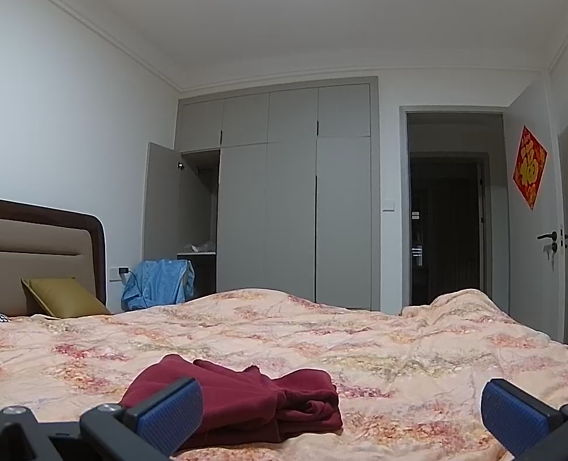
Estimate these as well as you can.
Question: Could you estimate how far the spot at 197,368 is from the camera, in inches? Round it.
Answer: 23

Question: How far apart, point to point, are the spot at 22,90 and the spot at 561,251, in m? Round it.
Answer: 3.20

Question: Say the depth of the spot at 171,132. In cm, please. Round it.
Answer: 367

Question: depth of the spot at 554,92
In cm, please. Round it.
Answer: 275

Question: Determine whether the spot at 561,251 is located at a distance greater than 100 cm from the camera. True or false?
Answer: true

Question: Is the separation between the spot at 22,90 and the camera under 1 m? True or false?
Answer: false

